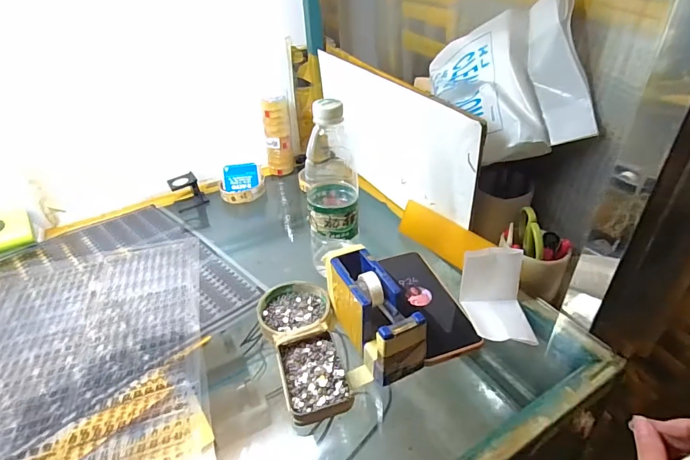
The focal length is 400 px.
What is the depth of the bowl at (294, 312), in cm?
46.7
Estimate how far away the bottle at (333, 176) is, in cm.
48.8
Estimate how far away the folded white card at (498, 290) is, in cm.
44.3
